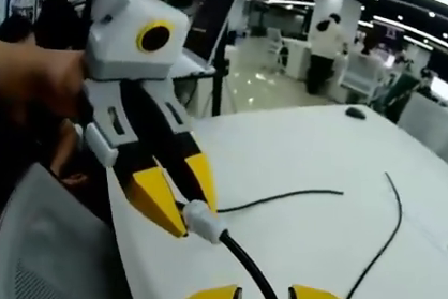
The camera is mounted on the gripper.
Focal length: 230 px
the gland depth value: 5.2 inches
width (the gland): 0.6 inches
